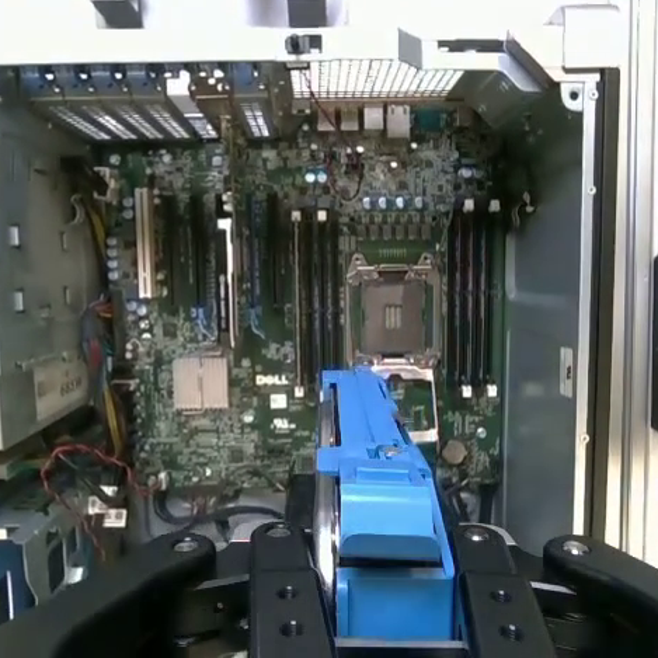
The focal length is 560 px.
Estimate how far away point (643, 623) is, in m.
0.094
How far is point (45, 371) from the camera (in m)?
0.364
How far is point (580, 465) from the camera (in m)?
0.326
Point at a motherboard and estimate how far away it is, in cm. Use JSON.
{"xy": [270, 264], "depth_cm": 45.0}
